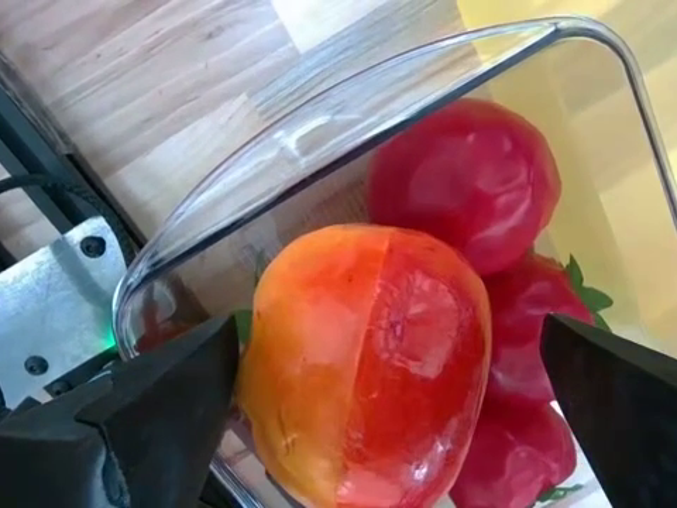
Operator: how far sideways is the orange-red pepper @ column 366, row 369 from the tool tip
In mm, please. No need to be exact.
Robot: 7 mm to the left to line up with the orange-red pepper @ column 366, row 369.
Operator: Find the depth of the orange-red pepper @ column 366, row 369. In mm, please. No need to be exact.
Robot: Roughly 90 mm from the viewpoint.
